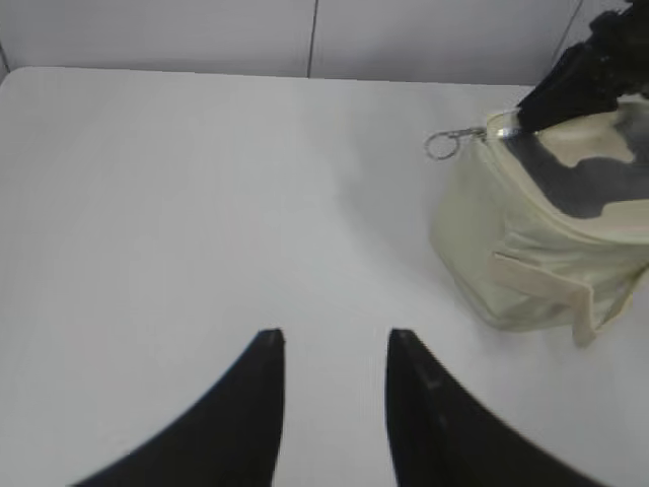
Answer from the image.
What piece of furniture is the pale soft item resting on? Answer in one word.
Table
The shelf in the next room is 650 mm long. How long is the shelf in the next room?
650 mm
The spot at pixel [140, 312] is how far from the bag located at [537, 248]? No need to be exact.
approximately 0.31 m
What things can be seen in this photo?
A pale cream bag with black markings and a small metal ring, a white table, and some black gripper fingers are in view.
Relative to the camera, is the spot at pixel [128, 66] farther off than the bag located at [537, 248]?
yep
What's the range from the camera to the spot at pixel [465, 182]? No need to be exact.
approximately 0.42 m
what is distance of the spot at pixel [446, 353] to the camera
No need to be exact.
approximately 0.41 m
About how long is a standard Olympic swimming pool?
A standard Olympic swimming pool is 50 metres long.
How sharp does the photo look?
The photo looks rather soft and a little blurry.
